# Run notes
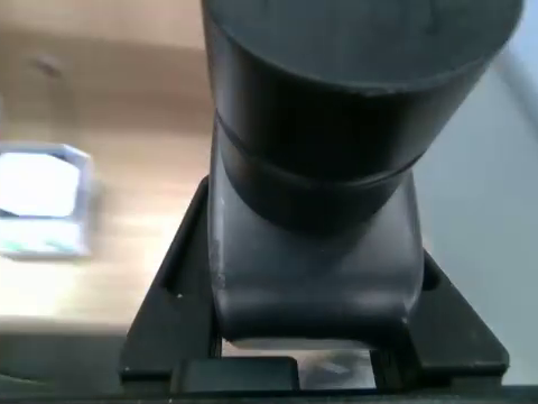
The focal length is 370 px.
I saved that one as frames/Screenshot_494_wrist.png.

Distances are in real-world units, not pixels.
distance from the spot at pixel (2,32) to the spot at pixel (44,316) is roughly 0.417 metres
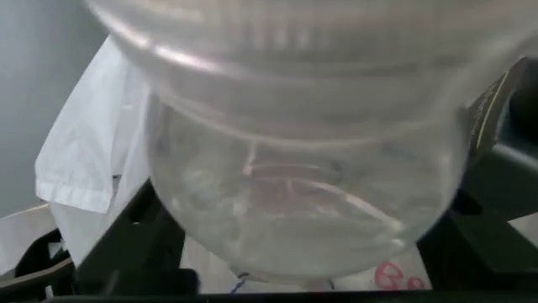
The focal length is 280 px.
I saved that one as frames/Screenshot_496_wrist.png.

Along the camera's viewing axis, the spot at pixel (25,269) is 0.646 metres out.
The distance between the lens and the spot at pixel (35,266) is 0.664 metres.
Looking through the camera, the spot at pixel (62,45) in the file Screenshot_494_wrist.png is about 0.514 metres away.
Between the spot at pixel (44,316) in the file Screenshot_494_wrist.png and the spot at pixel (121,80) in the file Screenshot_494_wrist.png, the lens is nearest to the spot at pixel (44,316) in the file Screenshot_494_wrist.png.
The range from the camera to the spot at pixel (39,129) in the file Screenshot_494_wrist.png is 0.448 metres.
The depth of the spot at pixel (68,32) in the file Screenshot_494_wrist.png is 0.526 metres.
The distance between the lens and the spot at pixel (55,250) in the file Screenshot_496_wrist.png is 0.703 metres.
